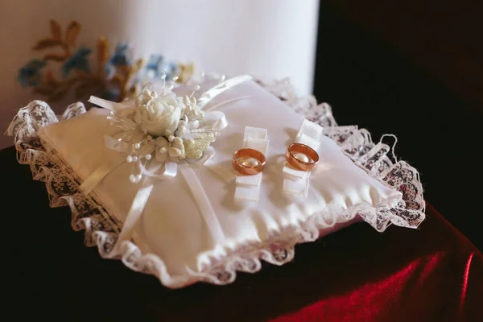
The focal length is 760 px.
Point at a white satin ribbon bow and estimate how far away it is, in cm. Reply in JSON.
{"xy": [163, 166], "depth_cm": 47.9}
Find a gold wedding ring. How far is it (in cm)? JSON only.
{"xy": [248, 162], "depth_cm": 48.2}
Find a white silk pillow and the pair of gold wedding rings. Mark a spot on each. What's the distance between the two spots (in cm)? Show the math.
White silk pillow: at (238, 222), depth ≈ 44.8 cm
Pair of gold wedding rings: at (259, 160), depth ≈ 48.2 cm
Offset in the image plane ≈ 3.9 cm
Depth offset = 48.2 − 44.8 = 3.4 cm
Distance = √(offset in the image plane² + depth offset²) = √(3.9² + 3.4²) = 5.2 cm
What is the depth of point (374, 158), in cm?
53.5
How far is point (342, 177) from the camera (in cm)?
48.1
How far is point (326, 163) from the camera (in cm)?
49.2
